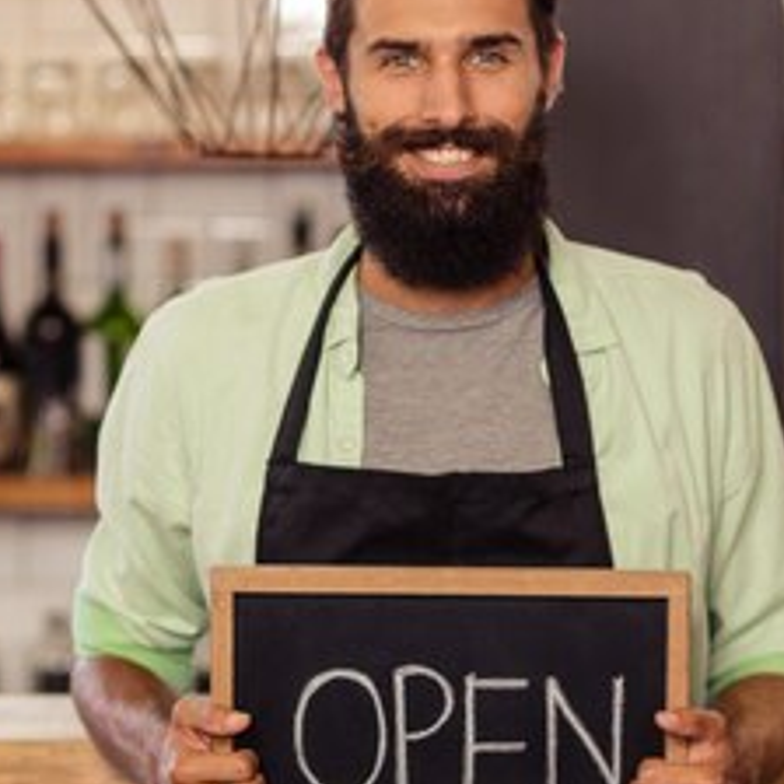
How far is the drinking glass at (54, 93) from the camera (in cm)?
518.0
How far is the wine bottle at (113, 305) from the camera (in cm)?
539.8
